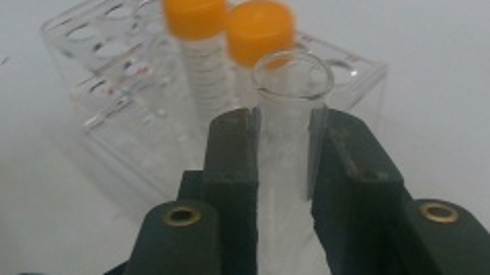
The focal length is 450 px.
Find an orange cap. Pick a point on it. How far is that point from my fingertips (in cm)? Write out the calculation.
Where the fingertips would meet: pixel (286, 177), depth: about 11.2 cm
Orange cap: pixel (193, 1), depth: about 13.8 cm
Ahead = object depth - fingertip depth = 13.8 - 11.2 = 2.6 cm
Right of the fingertips: about -2.7 cm
Down from the fingertips: about -5.3 cm
Straight-line distance = sqrt(ahead^2 + right^2 + down^2) = sqrt(2.6^2 + (-2.7)^2 + (-5.3)^2) = 6.5 cm
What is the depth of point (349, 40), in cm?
32.6
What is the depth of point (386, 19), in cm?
34.0
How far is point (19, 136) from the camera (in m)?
0.280
